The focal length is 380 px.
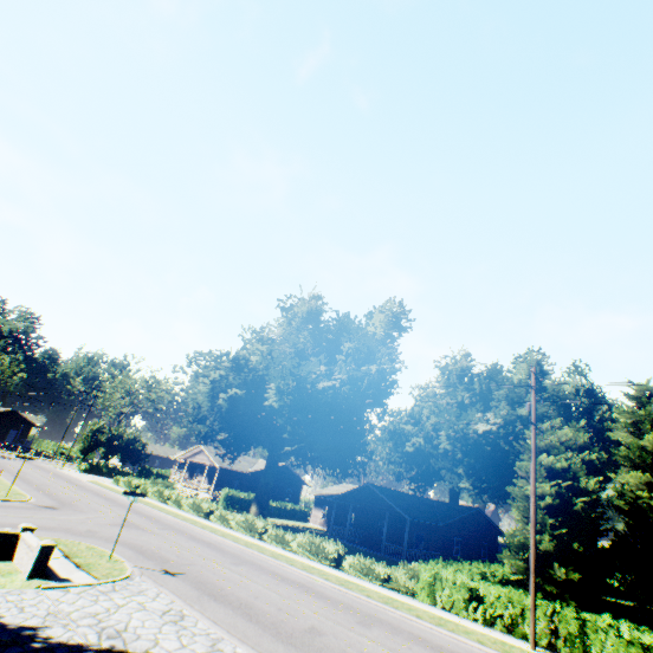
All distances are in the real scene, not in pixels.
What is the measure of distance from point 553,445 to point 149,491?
128ft

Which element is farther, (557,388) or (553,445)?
(557,388)

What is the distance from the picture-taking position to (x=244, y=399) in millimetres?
33735

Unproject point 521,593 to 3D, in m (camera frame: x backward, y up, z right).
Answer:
(-15.90, -11.82, 8.57)

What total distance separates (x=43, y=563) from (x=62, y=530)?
314 inches

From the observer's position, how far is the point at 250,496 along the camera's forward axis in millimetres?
46403

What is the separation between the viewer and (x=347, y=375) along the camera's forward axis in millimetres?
31271

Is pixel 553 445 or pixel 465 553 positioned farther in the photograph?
pixel 465 553

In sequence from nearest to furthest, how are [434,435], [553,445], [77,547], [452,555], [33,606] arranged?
[33,606] → [77,547] → [553,445] → [452,555] → [434,435]

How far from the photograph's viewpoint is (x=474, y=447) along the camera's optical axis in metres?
42.3

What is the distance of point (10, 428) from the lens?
7536 centimetres

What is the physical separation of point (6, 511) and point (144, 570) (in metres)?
10.8

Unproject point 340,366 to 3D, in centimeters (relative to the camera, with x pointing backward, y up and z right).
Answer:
(-3177, -355, 123)

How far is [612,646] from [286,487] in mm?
46035

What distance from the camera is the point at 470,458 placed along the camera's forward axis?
47.1 m

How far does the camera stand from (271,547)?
25.3 m

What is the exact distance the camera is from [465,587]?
17.4 metres

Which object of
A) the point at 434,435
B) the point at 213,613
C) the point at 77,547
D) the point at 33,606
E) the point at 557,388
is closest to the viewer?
the point at 33,606

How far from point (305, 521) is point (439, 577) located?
36.4 meters

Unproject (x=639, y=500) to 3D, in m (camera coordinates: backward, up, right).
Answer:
(-37.81, -18.67, 33.09)

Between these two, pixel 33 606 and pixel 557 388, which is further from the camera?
pixel 557 388

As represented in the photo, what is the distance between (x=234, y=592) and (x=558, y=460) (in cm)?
2771

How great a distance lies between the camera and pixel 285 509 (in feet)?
163
